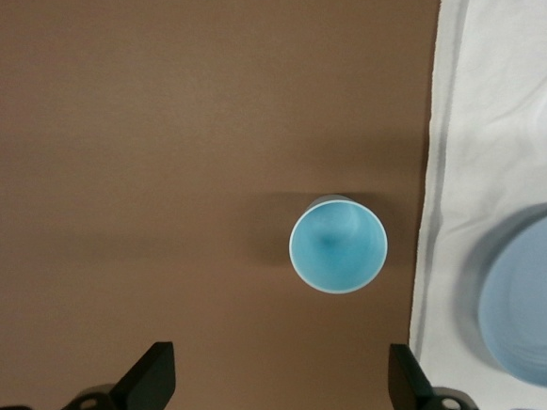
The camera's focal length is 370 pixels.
Query: When the gripper slides sideways to push the blue cup seen at (337,242), which side of the gripper trails, left or right, from the camera's view?
Result: left
Query: In normalised coordinates running from -1 at the right edge to +1 at the left edge, is the blue plate seen at (540,303)'s horizontal coordinate positive or negative?
Result: negative
